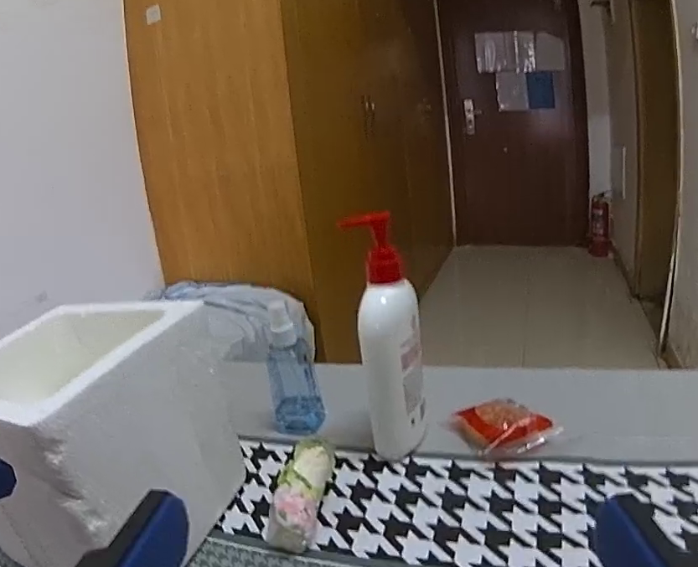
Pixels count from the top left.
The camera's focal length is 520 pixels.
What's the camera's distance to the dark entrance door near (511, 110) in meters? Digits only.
3.51

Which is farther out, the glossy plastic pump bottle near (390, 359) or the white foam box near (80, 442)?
glossy plastic pump bottle

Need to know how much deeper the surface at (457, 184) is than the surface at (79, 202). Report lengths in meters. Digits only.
2.44

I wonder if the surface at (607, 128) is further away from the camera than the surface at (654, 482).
Yep

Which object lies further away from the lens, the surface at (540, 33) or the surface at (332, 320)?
surface at (540, 33)

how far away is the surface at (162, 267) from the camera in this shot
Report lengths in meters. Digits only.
1.75

